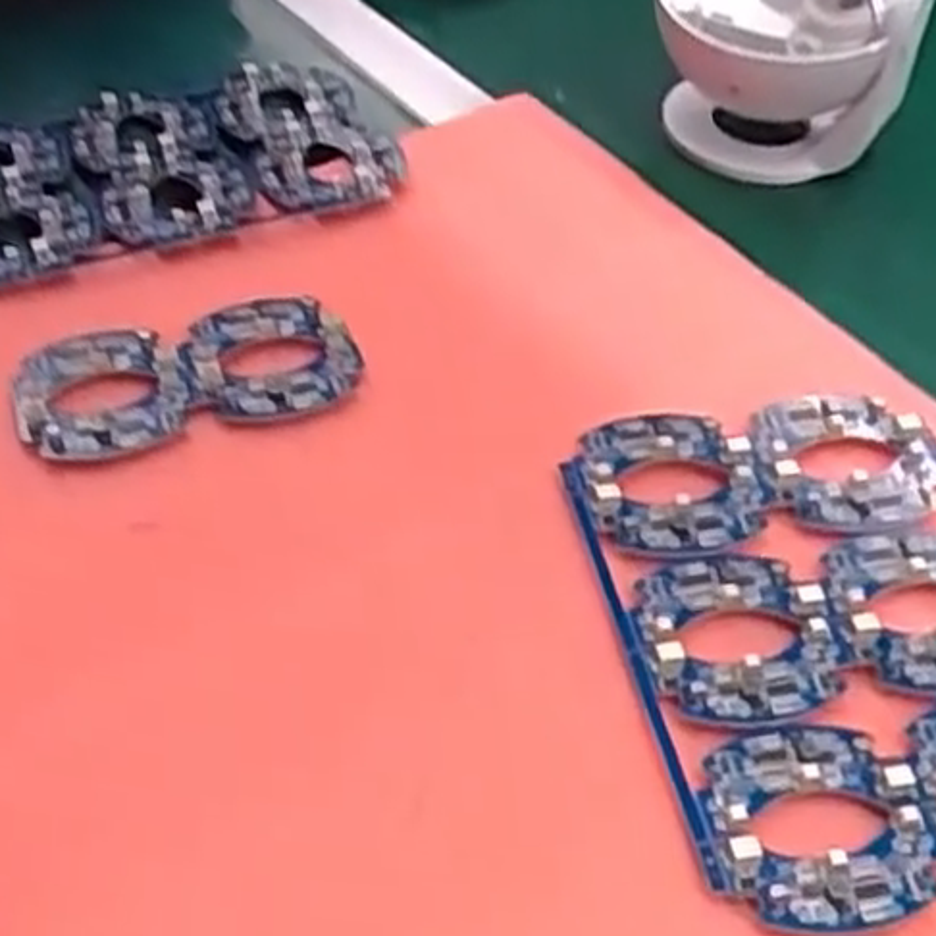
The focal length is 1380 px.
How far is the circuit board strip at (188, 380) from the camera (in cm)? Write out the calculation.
Edge pixels: (13, 422), (358, 345)
Real span ≈ 13.5 cm
Apparent span = √((358 - 13)² + (422 - 345)²) = 353 px
Distance from the camera = focal length · real span / apparent span = 1380 · 13.5 / 353 = 52.8 cm
